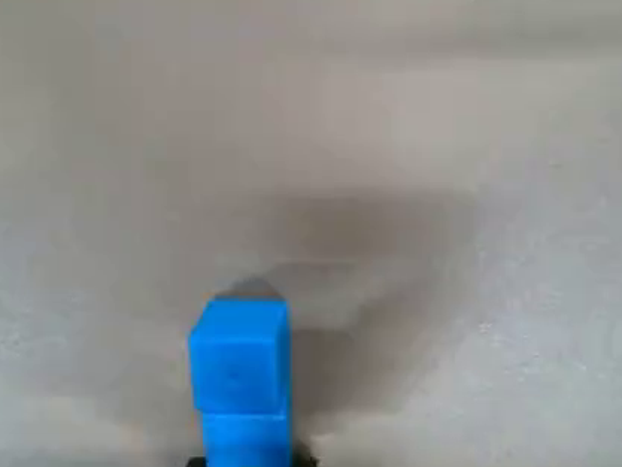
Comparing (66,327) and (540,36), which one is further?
(66,327)

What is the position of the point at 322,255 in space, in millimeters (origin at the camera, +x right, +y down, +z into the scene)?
(3, 6, 139)

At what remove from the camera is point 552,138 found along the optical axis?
13.1cm

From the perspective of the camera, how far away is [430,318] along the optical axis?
0.465 ft

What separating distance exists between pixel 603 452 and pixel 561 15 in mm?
108

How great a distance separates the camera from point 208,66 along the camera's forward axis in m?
0.129

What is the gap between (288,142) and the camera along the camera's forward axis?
13.3 centimetres

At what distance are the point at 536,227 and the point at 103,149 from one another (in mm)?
102

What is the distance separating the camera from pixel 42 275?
14.3cm

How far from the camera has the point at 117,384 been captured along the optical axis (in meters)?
0.150

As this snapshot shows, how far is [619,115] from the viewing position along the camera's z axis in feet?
0.423

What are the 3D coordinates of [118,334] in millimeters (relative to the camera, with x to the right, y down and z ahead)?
(-50, 26, 146)

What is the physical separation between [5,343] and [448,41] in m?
0.132

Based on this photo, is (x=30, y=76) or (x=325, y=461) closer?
(x=30, y=76)

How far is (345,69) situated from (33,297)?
0.313ft

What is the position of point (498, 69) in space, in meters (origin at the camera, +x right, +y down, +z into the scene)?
(0.040, -0.035, 0.128)

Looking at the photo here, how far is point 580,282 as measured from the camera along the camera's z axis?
0.453 feet

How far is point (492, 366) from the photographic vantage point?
144mm

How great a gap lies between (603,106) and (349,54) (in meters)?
0.056

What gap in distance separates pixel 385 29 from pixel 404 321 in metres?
0.067
